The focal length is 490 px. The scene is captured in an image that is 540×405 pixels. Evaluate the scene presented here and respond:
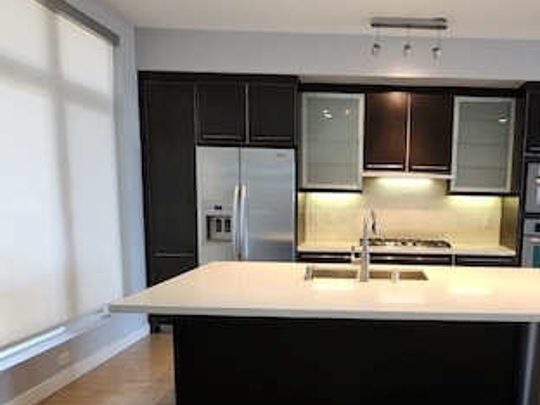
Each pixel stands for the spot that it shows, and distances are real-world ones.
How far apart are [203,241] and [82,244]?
103 centimetres

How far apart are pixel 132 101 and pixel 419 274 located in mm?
2983

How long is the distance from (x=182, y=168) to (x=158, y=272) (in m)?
0.97

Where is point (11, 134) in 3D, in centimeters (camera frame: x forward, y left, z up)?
(333, 145, 37)

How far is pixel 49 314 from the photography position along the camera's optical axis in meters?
3.58

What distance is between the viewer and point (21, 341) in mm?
3311

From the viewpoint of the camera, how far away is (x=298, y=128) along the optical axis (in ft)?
15.4

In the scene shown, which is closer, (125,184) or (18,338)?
(18,338)

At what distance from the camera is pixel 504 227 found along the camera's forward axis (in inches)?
178

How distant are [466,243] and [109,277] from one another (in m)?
3.29

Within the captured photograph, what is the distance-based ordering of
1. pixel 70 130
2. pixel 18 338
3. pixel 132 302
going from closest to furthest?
1. pixel 132 302
2. pixel 18 338
3. pixel 70 130

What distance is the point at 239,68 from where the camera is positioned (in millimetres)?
4601

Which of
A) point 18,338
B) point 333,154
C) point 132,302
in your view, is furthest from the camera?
point 333,154

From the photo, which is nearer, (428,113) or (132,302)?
(132,302)

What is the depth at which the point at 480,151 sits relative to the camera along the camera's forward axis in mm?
4457

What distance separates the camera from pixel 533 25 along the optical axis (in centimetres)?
373

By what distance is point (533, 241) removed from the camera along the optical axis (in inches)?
161

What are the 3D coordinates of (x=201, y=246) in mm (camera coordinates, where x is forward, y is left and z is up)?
(4676, 571, -420)

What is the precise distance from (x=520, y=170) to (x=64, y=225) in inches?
145

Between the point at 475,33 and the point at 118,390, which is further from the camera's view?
the point at 475,33

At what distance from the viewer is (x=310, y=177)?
4.72 meters

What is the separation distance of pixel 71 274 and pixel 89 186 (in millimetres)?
691

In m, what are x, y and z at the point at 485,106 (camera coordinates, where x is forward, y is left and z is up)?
(4.44, -2.02, 0.90)
